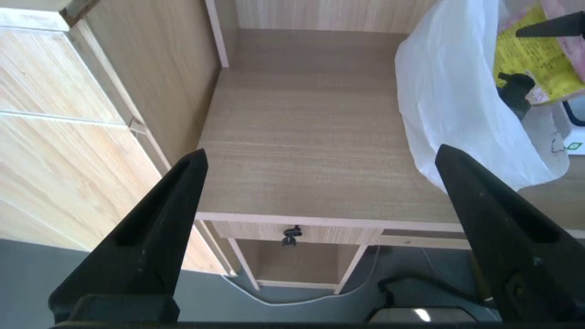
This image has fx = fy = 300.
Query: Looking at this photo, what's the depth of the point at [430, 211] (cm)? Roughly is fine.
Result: about 42 centimetres
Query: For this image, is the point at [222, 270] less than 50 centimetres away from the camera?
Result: no
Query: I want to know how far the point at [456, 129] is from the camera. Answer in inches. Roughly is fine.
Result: about 15 inches
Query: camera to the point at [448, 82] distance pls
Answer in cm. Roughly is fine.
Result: about 39 centimetres
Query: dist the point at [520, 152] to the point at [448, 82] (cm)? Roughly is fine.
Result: about 12 centimetres
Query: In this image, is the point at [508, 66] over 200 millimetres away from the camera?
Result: yes
